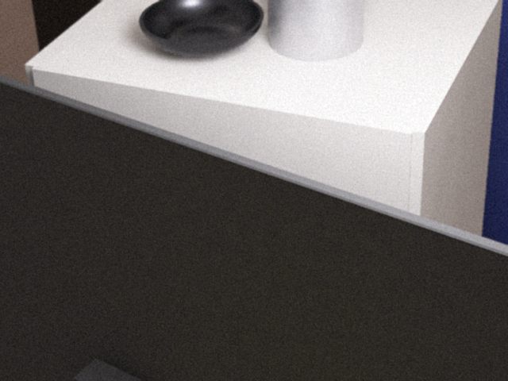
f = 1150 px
Quick one: depth of the bowl at <201, 25>?
=> 38.2 inches
Quick one: depth of the surface at <413, 63>?
=> 35.8 inches
Quick one: depth of the surface at <252, 363>?
=> 29.1 inches
Quick one: depth of the surface at <158, 325>?
=> 30.7 inches
Quick one: depth of the surface at <99, 159>?
=> 28.8 inches
